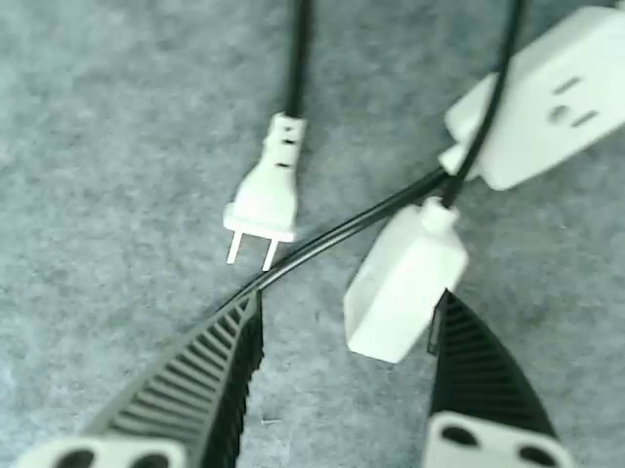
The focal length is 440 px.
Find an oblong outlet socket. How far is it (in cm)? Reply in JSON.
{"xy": [405, 283], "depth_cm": 14.1}
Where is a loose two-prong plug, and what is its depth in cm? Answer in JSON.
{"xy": [262, 200], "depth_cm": 14.4}
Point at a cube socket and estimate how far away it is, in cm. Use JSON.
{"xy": [542, 93], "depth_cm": 12.2}
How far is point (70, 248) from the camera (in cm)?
15.6
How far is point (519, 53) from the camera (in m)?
0.13
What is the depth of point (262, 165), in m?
0.14
